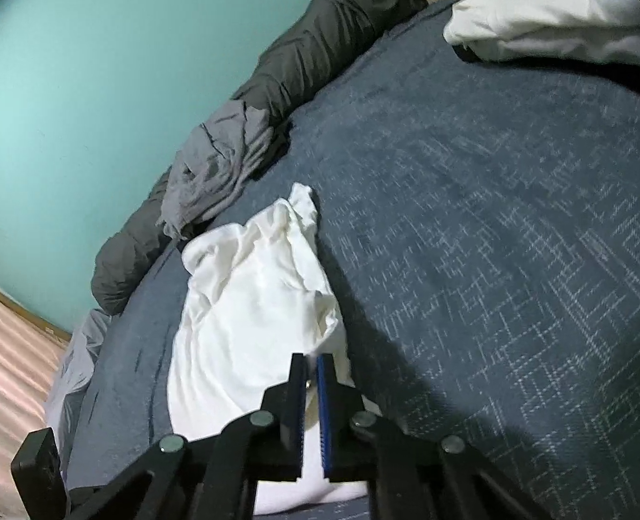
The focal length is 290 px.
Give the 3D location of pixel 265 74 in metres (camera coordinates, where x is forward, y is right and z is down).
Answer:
(0.730, -0.157, -0.562)

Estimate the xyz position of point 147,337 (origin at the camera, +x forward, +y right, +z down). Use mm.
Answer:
(571, -404, 172)

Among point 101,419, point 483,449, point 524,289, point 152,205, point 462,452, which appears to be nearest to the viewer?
point 462,452

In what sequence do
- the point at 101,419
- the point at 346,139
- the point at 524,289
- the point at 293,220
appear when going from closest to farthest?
the point at 524,289 → the point at 293,220 → the point at 346,139 → the point at 101,419

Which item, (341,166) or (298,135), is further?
(298,135)

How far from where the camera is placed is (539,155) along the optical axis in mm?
135

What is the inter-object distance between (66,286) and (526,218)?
1.98 meters

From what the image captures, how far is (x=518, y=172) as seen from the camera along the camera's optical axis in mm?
146

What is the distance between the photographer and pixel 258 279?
0.929 feet

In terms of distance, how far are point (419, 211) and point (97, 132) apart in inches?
52.26

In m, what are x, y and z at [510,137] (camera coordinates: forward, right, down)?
(0.162, 0.137, -0.092)

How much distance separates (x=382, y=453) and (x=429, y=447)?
0.02 metres

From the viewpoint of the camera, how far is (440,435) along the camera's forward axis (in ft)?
0.34

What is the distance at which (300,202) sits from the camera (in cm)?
33.9

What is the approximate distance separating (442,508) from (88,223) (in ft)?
5.24

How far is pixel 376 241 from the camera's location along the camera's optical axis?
22.0cm

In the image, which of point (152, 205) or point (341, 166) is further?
point (152, 205)

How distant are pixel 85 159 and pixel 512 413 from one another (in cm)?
149.8

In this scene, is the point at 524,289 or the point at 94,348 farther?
the point at 94,348

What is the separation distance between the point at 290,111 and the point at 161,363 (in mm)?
717

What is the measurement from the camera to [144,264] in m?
0.96

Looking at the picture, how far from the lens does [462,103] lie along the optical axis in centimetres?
23.2

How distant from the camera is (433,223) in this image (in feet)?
0.61
